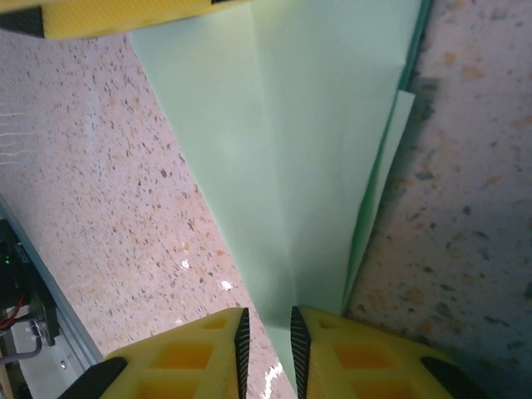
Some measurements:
The approach depth from the fingertips to the paper at <276, 91> is about 1.5cm.
In the gripper's frame, the paper at <276, 91> sits relative to its pointing line, up or down, at 6.2cm up.
